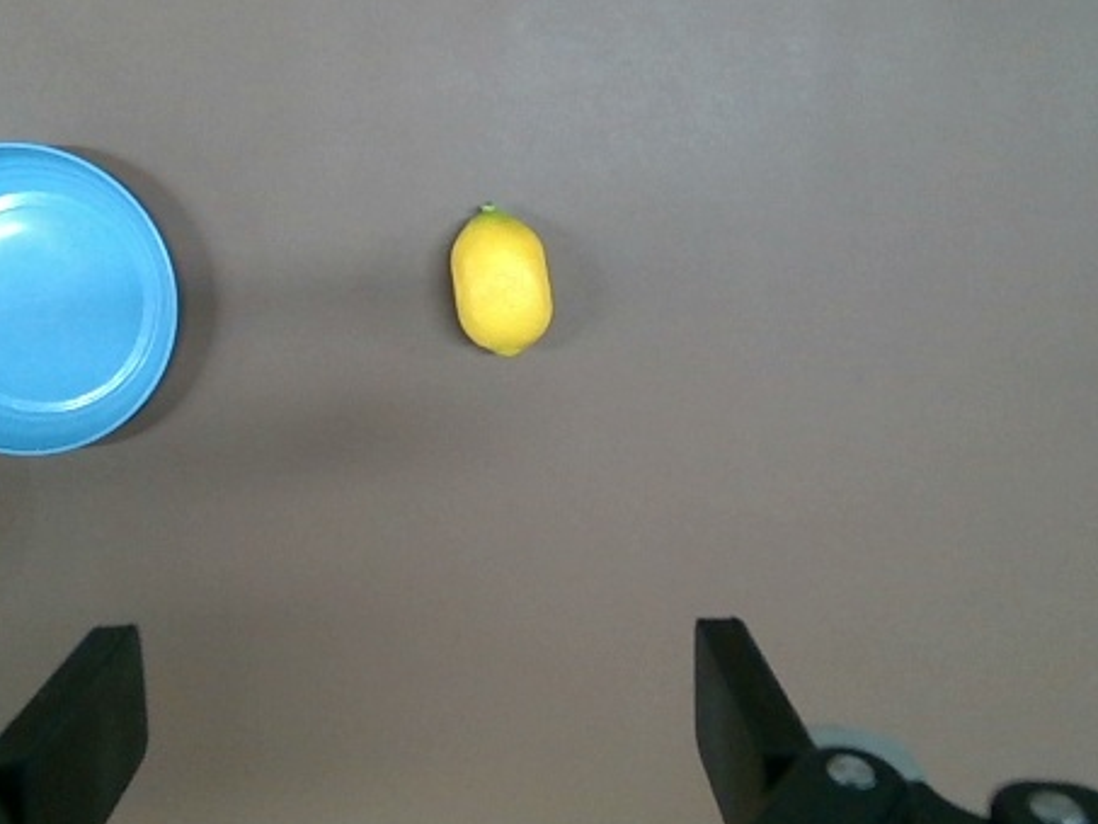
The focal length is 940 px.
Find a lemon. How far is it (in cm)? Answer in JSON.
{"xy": [502, 287], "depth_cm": 54.9}
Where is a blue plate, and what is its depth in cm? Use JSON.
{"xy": [18, 270], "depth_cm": 60.1}
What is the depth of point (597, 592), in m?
0.636
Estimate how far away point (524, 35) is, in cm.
59.1
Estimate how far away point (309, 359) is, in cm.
61.6
